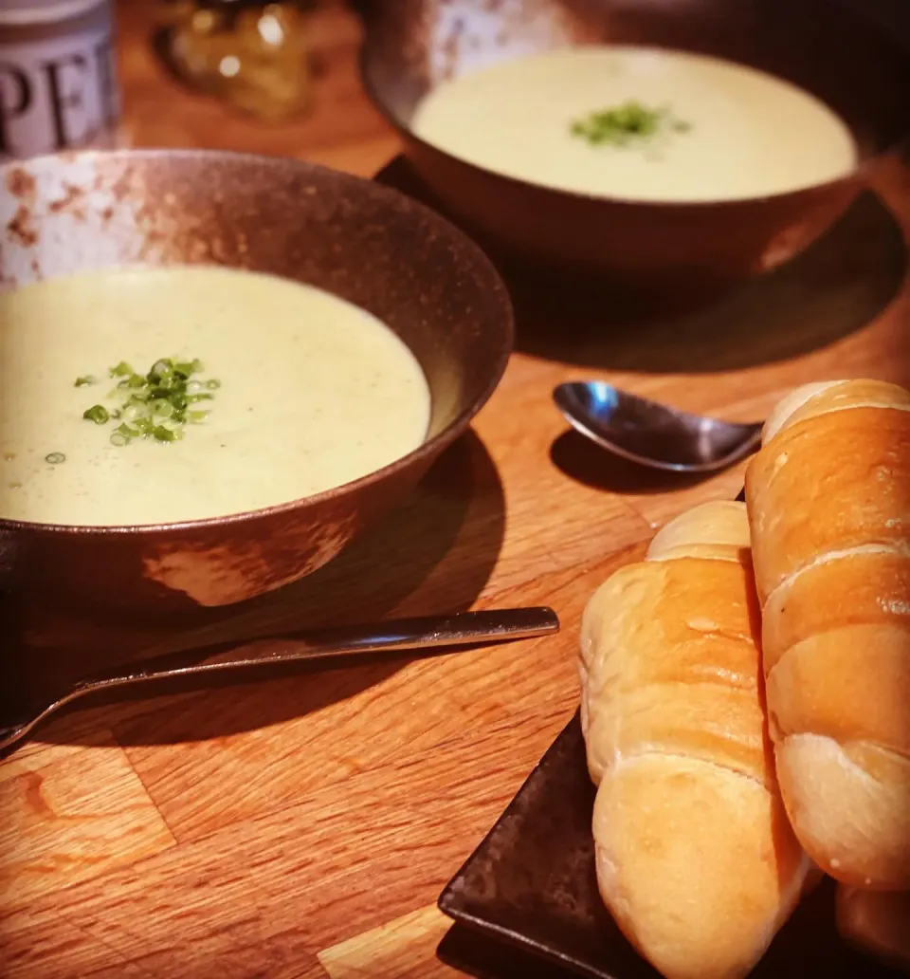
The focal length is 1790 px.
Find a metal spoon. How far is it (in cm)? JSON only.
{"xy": [655, 430], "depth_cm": 55.5}
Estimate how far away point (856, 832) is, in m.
0.380
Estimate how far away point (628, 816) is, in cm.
40.0
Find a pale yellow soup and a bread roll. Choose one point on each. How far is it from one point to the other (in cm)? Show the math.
Pale yellow soup: pixel (659, 167), depth ≈ 65.7 cm
Bread roll: pixel (840, 619), depth ≈ 39.5 cm
Gap in the image plane ≈ 14.7 cm
Depth gap = 65.7 - 39.5 = 26.2 cm
Total distance = sqrt(gap in the image plane^2 + depth gap^2) = sqrt(14.7^2 + 26.2^2) = 30.0 cm
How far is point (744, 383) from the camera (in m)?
0.596
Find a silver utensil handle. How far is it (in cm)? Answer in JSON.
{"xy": [355, 642], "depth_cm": 46.7}
